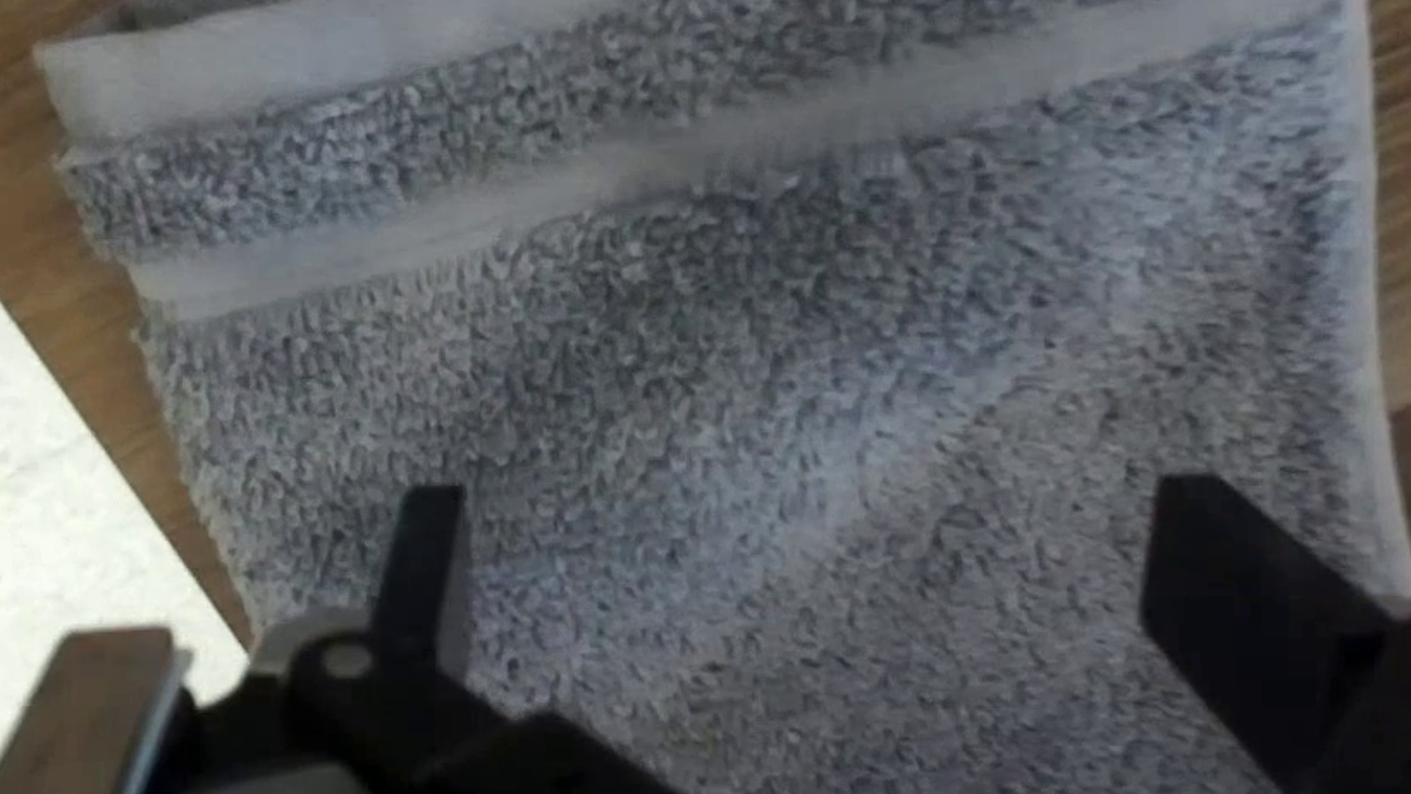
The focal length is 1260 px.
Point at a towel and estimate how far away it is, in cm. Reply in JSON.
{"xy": [757, 210], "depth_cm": 19.0}
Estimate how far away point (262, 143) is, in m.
0.17
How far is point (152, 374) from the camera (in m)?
0.19
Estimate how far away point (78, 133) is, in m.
0.17
